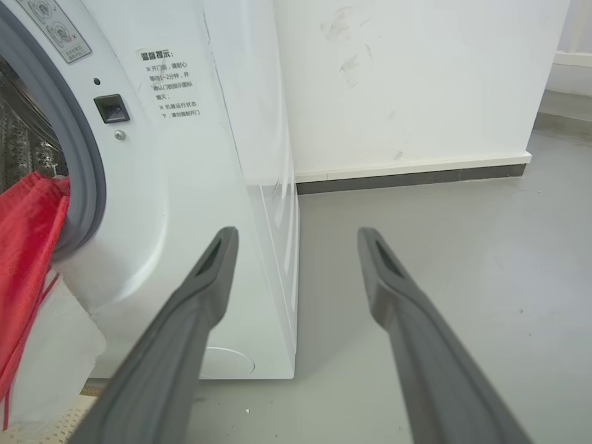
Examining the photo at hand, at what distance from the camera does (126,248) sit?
1.140 ft

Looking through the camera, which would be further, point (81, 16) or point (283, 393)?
point (283, 393)

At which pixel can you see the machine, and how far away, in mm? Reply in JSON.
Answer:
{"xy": [177, 216], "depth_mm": 288}

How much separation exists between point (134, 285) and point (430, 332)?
370 mm

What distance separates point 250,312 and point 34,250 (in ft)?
0.807

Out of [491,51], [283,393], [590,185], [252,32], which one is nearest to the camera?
[252,32]

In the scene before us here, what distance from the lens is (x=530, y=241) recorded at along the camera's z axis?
27.78 inches

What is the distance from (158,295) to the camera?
1.195 feet

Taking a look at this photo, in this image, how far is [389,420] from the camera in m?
0.460

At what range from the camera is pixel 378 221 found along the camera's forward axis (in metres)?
0.825

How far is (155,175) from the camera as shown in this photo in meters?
0.277

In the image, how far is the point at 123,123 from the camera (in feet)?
0.830

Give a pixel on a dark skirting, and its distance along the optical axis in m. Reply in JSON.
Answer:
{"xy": [412, 176], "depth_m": 0.916}

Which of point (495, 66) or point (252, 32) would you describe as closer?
point (252, 32)

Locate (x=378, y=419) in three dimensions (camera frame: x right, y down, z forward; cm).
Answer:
(12.6, 30.4, 46.3)

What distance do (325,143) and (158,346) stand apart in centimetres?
85.9

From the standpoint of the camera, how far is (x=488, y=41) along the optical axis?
0.694 metres

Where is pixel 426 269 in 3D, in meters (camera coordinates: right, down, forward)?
(0.293, 0.107, 0.684)

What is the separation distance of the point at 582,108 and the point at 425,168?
772mm
